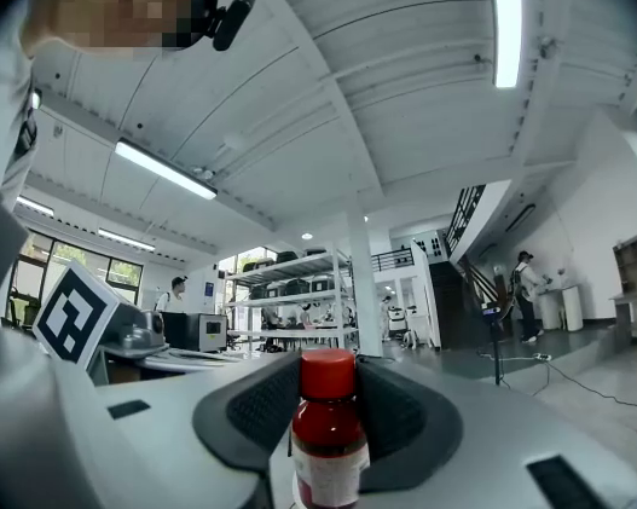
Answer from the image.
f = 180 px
Operator: How far is the spot at column 287, row 180 from where the picture was taken? (Unit: feet) Just the number.
Robot: 7.6
Operator: Please tell me the depth of the spot at column 331, row 146 as seen from the camera. (Unit: feet) Just the number.
Robot: 6.0
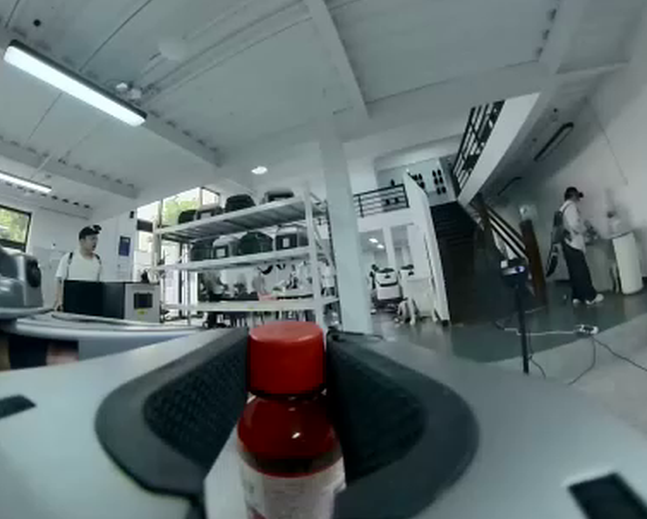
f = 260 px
Operator: How far is the spot at column 443, row 124 from where the picture was taken? (Unit: feet) Just the number.
Robot: 22.2
Operator: Please tell me the depth of the spot at column 114, row 241 as seen from the camera. (Unit: feet) Just the number.
Robot: 15.8
